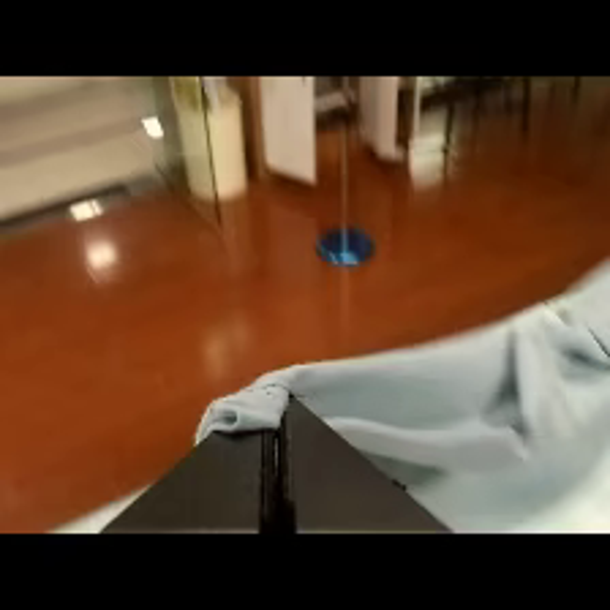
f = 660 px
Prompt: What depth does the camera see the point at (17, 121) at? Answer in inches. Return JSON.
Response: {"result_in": 45.3}

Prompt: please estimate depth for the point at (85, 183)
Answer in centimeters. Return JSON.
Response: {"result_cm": 126.9}

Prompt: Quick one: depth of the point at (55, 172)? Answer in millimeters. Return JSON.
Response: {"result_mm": 1232}

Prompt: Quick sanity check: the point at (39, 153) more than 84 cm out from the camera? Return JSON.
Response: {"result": true}

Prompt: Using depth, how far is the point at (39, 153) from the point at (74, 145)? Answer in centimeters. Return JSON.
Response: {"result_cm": 6.5}

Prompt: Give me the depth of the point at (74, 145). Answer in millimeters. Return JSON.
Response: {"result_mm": 1220}

